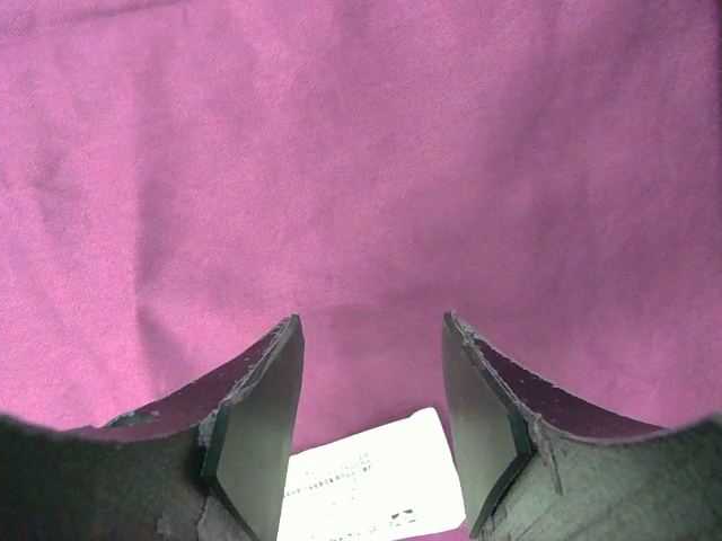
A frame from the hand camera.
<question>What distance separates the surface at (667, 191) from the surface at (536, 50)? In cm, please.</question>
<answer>7.2</answer>
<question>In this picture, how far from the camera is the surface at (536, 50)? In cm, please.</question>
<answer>16.2</answer>
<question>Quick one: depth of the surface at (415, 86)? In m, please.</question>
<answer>0.163</answer>
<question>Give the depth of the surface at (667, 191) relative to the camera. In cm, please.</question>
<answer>17.7</answer>
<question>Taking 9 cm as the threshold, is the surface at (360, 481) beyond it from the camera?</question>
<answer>Yes.</answer>
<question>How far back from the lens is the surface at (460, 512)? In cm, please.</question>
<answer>20.6</answer>
